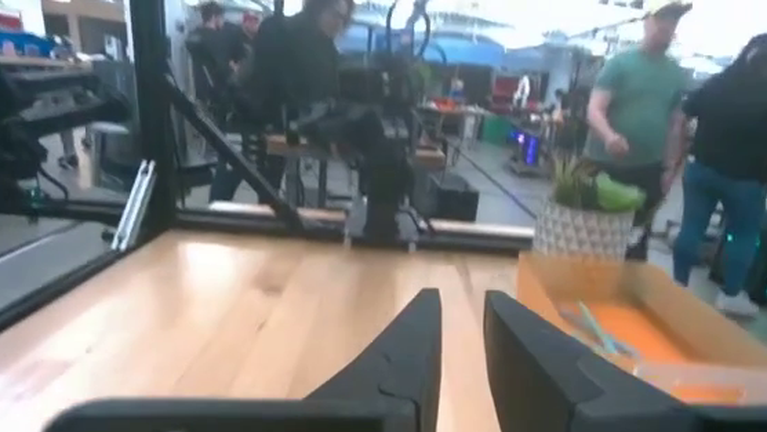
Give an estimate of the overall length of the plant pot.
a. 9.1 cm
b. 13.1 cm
b
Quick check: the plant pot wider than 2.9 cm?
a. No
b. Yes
b
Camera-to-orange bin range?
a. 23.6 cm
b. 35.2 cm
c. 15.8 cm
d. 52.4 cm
d
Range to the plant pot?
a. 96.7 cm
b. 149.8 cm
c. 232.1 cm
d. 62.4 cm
d
